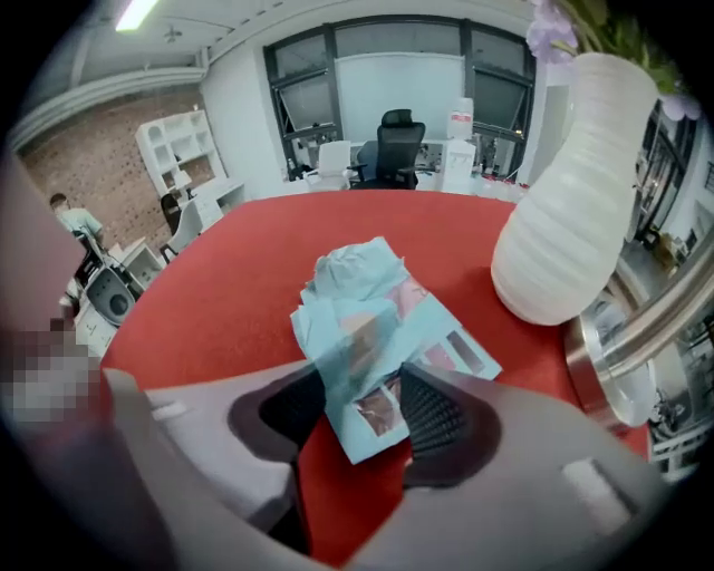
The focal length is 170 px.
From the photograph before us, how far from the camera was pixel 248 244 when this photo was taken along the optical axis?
10.03 inches

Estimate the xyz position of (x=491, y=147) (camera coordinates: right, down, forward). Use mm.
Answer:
(1899, -1935, 1684)

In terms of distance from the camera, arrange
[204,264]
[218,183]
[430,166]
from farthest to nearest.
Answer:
[430,166], [218,183], [204,264]

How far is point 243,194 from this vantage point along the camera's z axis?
84.75 inches

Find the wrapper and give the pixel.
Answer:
(367, 325)

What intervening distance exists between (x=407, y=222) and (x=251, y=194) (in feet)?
10.349

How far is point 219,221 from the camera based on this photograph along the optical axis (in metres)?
0.386

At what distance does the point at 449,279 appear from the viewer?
16.2 cm

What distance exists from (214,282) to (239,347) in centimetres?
13.0

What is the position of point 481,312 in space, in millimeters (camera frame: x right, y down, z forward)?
(108, 28, 131)

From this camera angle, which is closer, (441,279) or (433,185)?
(441,279)

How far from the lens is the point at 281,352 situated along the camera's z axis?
0.126 meters

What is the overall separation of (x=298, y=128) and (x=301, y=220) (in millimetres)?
3044

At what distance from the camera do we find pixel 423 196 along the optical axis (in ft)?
1.039

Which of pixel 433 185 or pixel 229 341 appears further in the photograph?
pixel 433 185

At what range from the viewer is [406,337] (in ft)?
0.350

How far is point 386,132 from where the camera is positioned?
1340mm

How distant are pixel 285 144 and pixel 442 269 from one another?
313.2 cm
